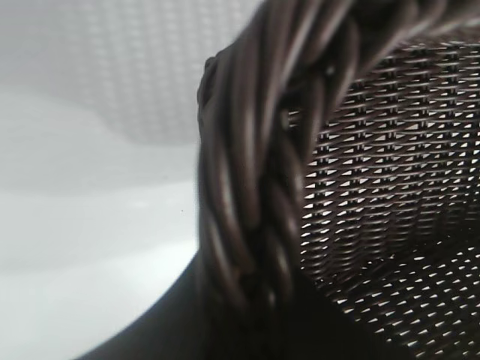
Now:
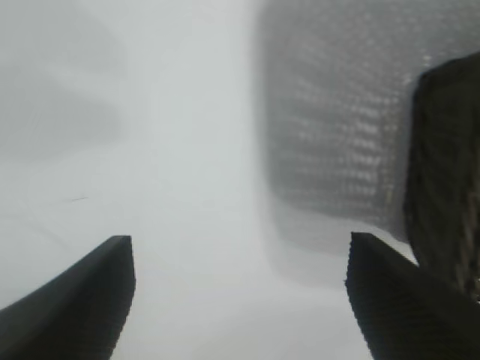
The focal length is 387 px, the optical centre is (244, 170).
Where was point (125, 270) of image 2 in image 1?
on the gripper
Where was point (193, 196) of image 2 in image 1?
out of view
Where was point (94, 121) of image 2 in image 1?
out of view
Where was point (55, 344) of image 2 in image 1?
on the gripper
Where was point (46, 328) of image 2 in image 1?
on the gripper
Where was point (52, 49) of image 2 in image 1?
out of view
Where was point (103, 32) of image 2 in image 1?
out of view
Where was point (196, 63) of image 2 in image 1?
out of view
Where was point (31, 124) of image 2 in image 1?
out of view
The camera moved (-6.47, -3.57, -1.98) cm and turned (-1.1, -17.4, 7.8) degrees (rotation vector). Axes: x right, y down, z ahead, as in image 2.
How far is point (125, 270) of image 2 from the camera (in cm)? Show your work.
Match in image 1: it moves with the camera, so can't triangulate
Depth ≈ 11.3 cm
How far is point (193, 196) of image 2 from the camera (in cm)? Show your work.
Match in image 1: out of view, so can't triangulate
Depth ≈ 27.1 cm
